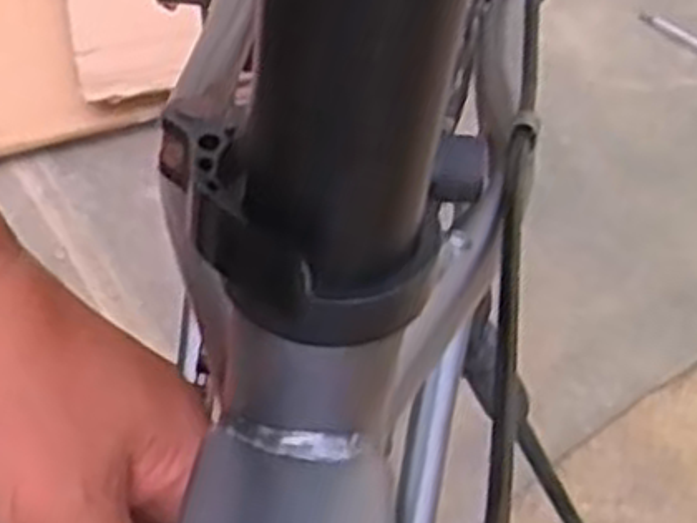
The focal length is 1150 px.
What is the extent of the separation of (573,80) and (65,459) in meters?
0.707

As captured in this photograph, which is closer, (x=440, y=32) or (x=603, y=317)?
(x=440, y=32)

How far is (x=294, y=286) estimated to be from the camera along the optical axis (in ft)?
0.555

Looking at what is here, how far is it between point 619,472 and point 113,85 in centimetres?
48.2

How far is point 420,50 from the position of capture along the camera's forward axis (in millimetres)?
143

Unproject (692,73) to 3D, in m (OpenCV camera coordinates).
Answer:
(0.280, -0.153, 0.951)

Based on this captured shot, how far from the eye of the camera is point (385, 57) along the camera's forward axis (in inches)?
5.70

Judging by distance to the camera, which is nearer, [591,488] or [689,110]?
[591,488]

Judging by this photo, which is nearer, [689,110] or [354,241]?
[354,241]

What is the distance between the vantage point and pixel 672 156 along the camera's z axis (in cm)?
90.9

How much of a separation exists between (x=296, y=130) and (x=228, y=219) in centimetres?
2.2

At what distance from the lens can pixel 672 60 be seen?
95.5 cm

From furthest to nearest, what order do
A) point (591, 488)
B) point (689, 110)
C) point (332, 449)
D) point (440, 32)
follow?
point (689, 110)
point (591, 488)
point (332, 449)
point (440, 32)

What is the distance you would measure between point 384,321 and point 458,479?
2.104 ft

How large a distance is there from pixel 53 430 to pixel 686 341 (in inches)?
24.25

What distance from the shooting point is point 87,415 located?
12.26 inches

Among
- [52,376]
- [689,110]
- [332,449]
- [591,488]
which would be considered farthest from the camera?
[689,110]

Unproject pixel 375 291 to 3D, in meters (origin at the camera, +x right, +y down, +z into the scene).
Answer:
(0.004, 0.005, 0.178)

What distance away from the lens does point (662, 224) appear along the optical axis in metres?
0.877

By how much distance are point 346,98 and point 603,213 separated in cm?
75.5

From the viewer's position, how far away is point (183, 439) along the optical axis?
1.093ft

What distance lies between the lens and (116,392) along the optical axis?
0.318 metres

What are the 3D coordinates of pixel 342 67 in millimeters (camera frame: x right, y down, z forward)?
(-1, -25, 148)
